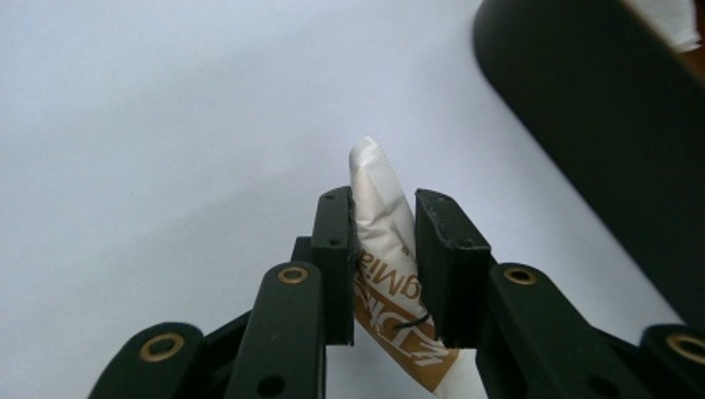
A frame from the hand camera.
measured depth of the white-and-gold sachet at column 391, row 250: 9 cm.
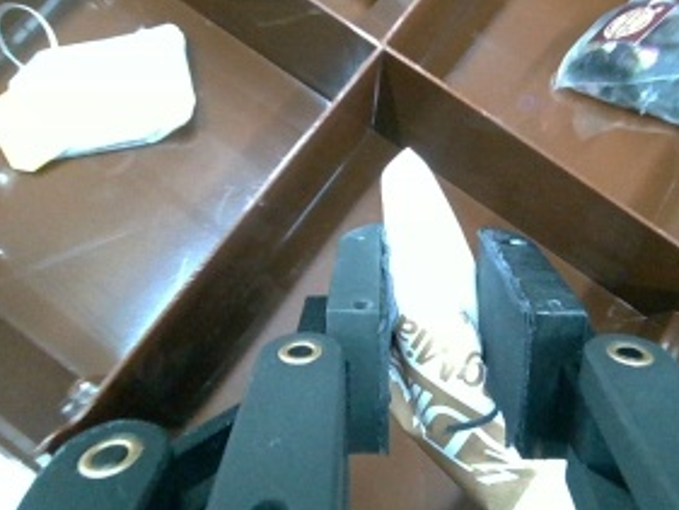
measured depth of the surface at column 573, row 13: 19 cm.
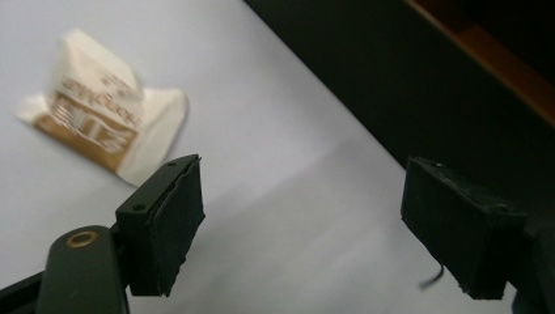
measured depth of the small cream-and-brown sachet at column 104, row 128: 12 cm.
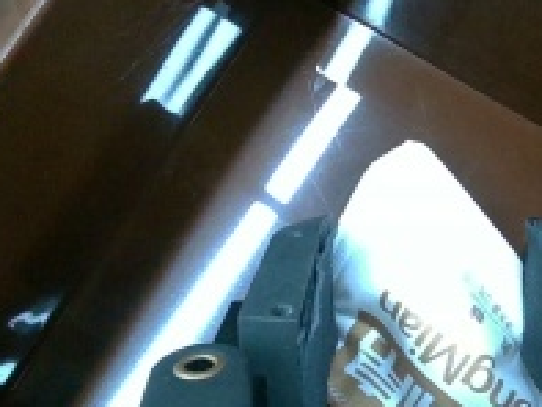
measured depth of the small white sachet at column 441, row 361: 9 cm.
